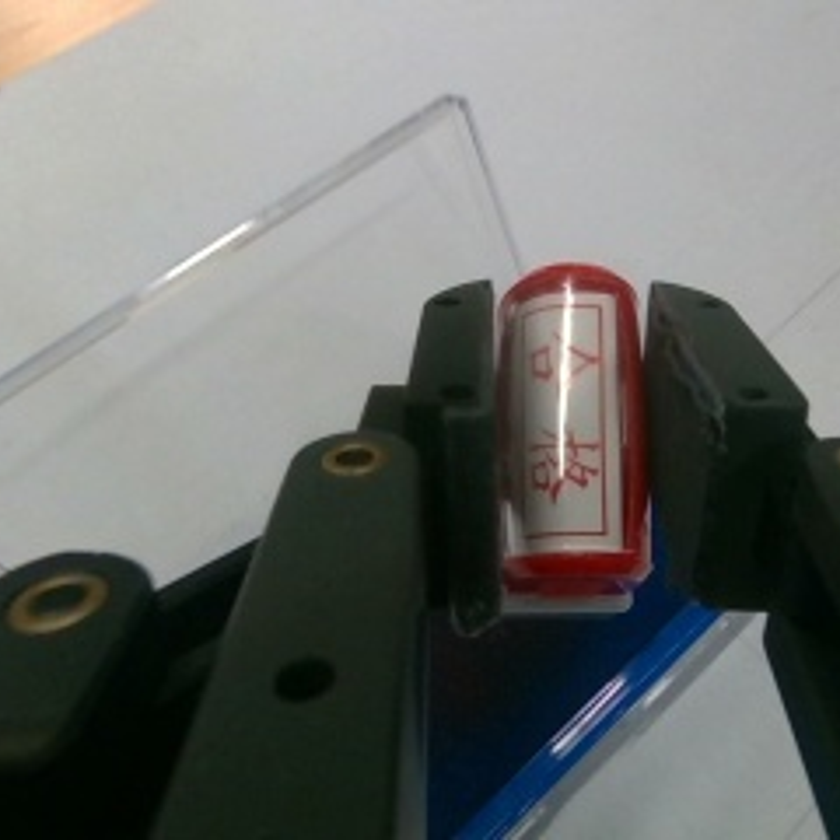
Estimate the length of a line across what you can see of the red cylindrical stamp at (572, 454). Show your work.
Physical span ≈ 4.7 cm
Opposite edges: (566, 264), (578, 599)
Span in the image = √((578 - 566)² + (599 - 264)²) = 335 px
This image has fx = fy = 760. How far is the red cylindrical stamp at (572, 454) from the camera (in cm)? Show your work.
Depth = focal length · physical span / span in the image = 760 · 4.7 / 335 = 10.7 cm
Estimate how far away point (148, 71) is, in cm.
31.2
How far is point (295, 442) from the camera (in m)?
0.234
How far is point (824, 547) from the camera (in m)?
0.073
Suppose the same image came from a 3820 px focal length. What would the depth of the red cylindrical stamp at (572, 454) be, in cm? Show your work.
Depth = focal length · physical span / span in the image = 3820 · 4.7 / 335 = 53.6 cm
